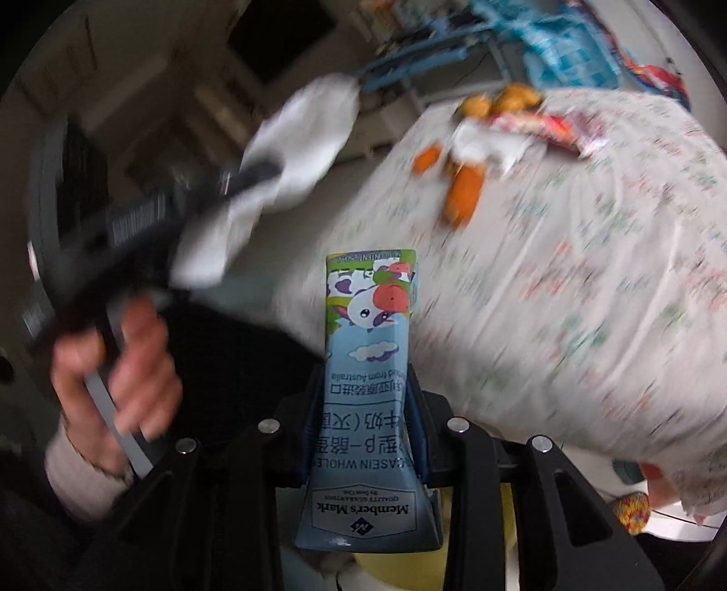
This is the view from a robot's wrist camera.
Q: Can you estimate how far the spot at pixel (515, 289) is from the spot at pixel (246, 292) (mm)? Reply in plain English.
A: Around 572 mm.
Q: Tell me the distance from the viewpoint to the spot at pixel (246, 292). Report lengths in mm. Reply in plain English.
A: The spot at pixel (246, 292) sits about 597 mm away.
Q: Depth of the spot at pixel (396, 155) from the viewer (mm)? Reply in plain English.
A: It's 380 mm away.
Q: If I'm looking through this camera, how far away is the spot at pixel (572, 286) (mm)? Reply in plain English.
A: The spot at pixel (572, 286) sits about 131 mm away.
